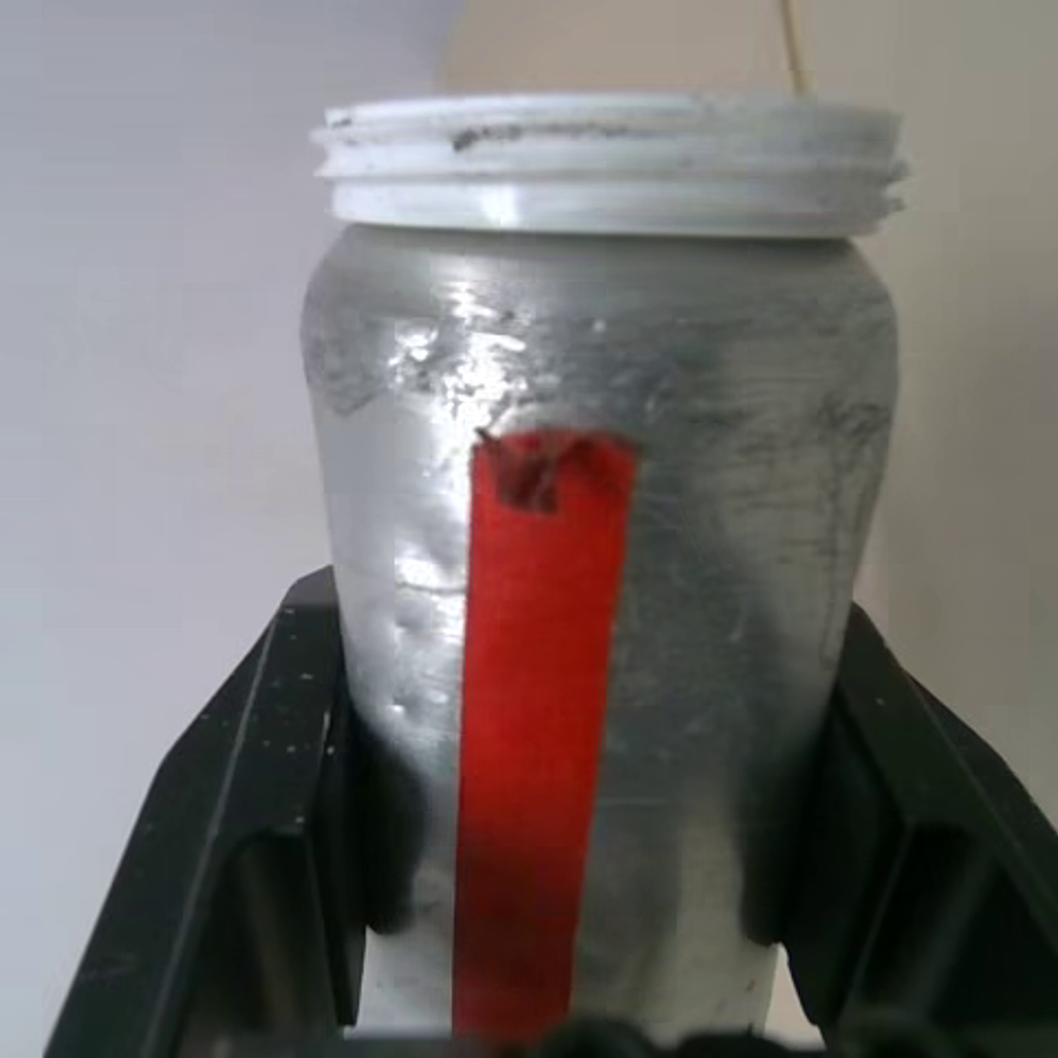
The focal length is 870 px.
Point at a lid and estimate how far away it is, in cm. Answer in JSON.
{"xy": [770, 166], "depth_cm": 5.4}
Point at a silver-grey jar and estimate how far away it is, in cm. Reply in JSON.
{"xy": [737, 358], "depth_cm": 5.5}
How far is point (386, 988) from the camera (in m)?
0.07
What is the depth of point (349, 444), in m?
0.06
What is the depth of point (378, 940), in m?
0.07
